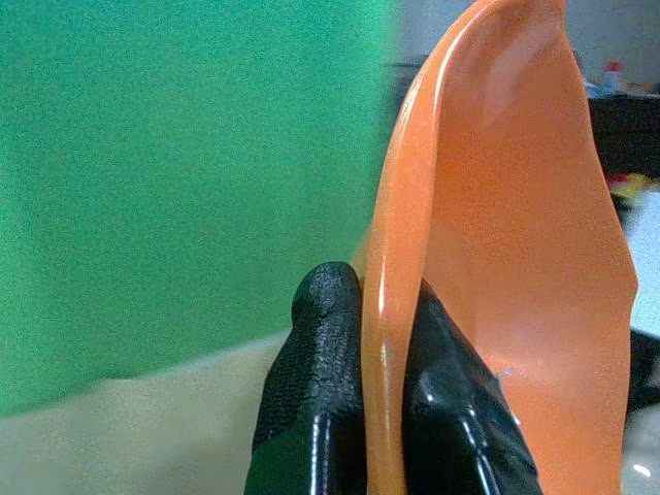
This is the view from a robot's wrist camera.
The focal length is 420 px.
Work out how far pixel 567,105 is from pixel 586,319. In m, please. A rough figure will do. 0.09 metres
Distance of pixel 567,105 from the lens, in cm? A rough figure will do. 14 centimetres
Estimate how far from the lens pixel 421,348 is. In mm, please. 60 millimetres
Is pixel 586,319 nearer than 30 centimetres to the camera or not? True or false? True
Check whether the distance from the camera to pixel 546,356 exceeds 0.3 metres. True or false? False
